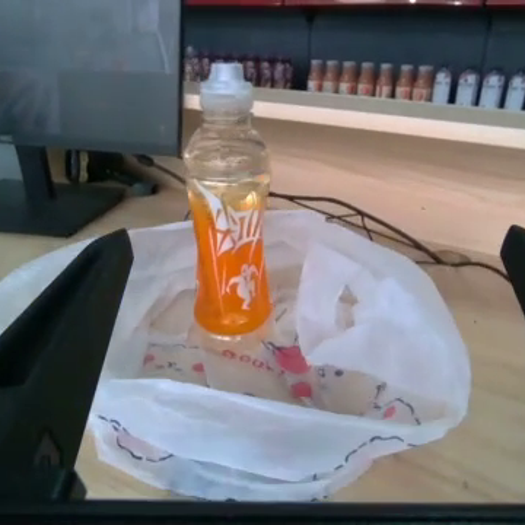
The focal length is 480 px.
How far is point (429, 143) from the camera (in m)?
0.585
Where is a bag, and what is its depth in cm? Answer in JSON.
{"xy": [266, 422], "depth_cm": 27.7}
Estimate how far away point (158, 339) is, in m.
0.425
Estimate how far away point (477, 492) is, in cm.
29.9
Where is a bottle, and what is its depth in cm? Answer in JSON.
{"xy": [226, 152], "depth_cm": 34.5}
